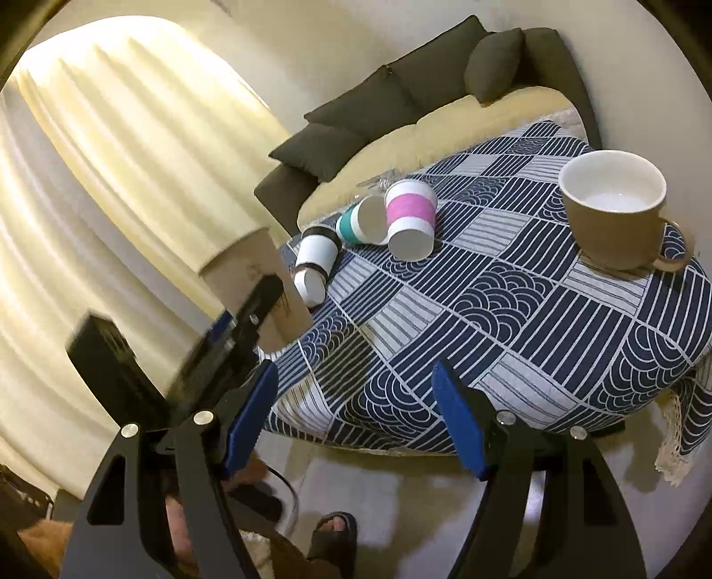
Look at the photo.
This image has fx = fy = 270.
Question: Which of these is closer to the viewer: the spot at pixel (x=412, y=360) or the spot at pixel (x=350, y=349)?
A: the spot at pixel (x=350, y=349)
B: the spot at pixel (x=412, y=360)
Answer: B

Question: Estimate the distance between the camera and the spot at pixel (x=250, y=352).
A: 6 inches
B: 11 inches
Answer: A

Question: Distance from camera to the spot at pixel (x=398, y=471): does it exceed 10 inches?
A: No
B: Yes
Answer: B

